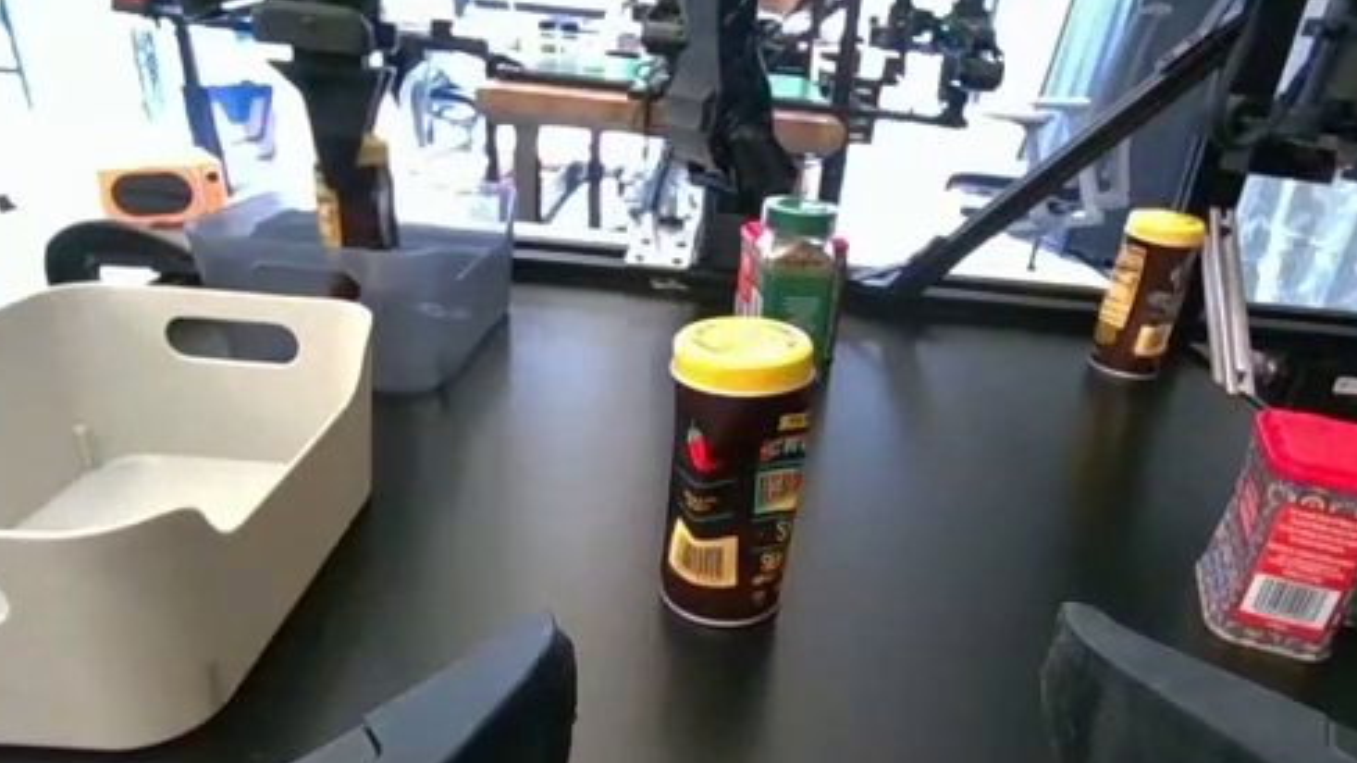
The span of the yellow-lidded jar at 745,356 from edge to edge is 2 inches.
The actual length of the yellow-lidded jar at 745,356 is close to 5 inches.
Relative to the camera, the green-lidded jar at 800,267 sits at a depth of 21 inches.
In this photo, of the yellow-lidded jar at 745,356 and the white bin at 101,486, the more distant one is the white bin.
